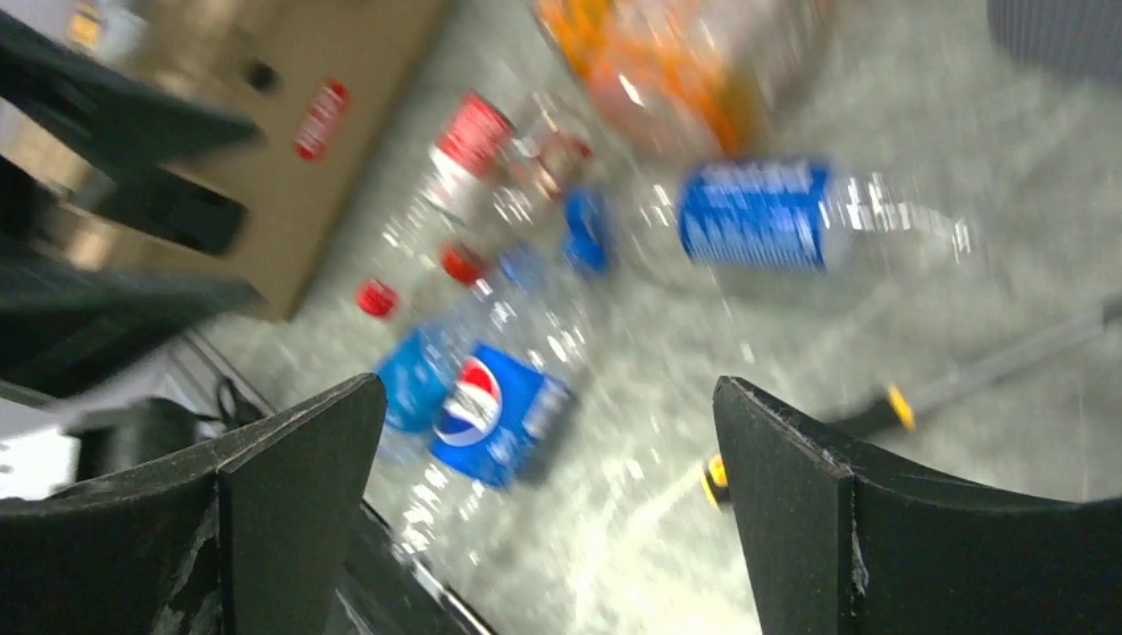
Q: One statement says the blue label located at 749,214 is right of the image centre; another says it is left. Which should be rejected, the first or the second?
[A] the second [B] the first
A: A
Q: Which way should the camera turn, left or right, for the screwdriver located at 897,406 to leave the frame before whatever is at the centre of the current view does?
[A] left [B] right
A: A
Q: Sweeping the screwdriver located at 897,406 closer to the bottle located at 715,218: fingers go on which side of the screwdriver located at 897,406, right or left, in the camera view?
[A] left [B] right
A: B
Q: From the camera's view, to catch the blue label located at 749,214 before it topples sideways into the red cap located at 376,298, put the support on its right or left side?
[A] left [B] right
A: A
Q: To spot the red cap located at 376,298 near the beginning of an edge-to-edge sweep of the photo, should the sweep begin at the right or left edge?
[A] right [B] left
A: B
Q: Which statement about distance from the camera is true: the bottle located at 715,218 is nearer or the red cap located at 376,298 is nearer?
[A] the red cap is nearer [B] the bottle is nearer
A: B
